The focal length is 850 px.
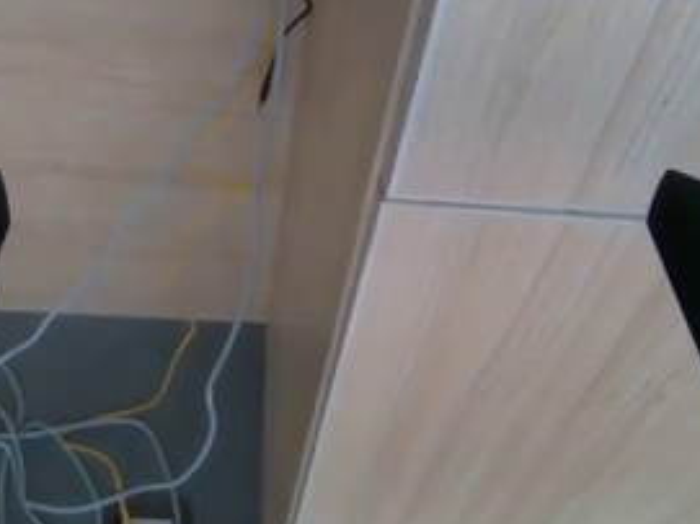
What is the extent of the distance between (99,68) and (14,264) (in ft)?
1.24

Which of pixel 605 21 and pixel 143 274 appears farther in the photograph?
pixel 143 274

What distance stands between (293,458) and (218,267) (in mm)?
476

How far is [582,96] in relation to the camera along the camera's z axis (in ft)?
1.27

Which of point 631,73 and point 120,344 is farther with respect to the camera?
point 120,344

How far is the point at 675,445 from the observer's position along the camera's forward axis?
2.125ft

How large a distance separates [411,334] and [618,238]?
0.13 meters

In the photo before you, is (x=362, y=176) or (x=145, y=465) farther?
(x=145, y=465)

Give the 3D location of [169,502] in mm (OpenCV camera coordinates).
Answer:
(-237, 314, 1098)

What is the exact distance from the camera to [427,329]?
52.0 centimetres

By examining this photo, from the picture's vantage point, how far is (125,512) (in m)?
1.09

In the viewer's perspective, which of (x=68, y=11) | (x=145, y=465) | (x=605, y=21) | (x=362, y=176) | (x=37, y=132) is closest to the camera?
(x=605, y=21)

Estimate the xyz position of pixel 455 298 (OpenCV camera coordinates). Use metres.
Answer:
(0.060, 0.021, 0.498)

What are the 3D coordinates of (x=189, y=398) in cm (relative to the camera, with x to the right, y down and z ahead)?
(-22.5, 19.3, 117.6)

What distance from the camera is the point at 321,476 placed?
66.0 centimetres

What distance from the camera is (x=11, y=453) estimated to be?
1106 millimetres

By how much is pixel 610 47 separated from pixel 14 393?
1.01 metres

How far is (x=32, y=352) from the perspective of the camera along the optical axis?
118.3cm

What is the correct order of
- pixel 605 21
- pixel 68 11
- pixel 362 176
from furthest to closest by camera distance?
pixel 68 11 → pixel 362 176 → pixel 605 21

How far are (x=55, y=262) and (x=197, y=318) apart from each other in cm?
22.8

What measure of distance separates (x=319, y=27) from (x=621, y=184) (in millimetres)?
377

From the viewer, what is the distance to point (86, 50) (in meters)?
0.88

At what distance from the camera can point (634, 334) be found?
21.11 inches
